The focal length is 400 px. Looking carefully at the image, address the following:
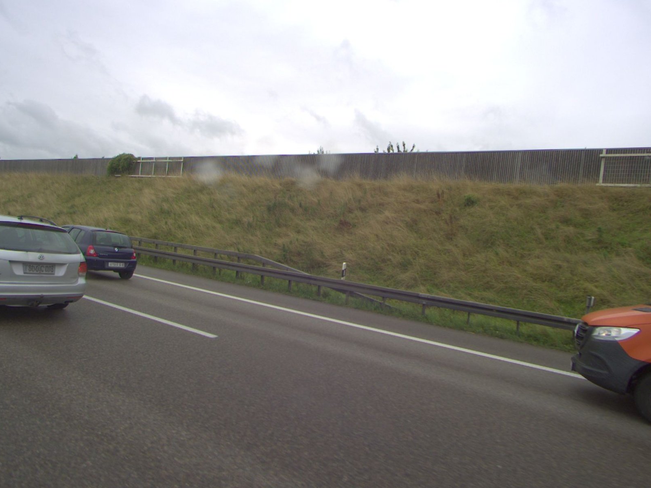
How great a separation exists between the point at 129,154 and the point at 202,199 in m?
16.6

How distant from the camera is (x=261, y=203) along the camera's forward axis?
1053 inches

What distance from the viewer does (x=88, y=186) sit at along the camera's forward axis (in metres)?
40.6

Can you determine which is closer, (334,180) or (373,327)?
(373,327)

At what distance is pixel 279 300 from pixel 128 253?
14.3 feet

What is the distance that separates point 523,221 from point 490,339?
34.0 ft

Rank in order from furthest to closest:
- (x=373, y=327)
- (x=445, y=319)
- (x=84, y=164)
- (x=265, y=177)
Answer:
(x=84, y=164) → (x=265, y=177) → (x=445, y=319) → (x=373, y=327)

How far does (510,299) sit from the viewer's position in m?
14.3

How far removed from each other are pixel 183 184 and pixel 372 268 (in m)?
21.1

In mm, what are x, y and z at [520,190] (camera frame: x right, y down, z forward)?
(9967, -2636, 20631)

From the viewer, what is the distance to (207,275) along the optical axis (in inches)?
668

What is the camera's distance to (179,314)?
769 cm

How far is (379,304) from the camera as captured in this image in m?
12.9

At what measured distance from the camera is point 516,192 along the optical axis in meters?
20.6

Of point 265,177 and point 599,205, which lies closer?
point 599,205

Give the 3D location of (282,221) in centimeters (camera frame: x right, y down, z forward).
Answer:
(-247, -124, 2327)

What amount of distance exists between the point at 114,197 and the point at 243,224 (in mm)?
17281

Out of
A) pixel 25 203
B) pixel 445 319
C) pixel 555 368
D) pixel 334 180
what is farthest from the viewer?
pixel 25 203

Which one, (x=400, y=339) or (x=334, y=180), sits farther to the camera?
(x=334, y=180)

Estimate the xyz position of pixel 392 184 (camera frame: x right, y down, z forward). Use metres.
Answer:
(4.05, -3.46, 24.28)

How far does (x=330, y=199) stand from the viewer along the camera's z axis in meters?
23.9

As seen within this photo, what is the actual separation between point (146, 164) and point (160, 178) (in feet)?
15.2

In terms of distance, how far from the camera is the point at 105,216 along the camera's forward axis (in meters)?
30.0
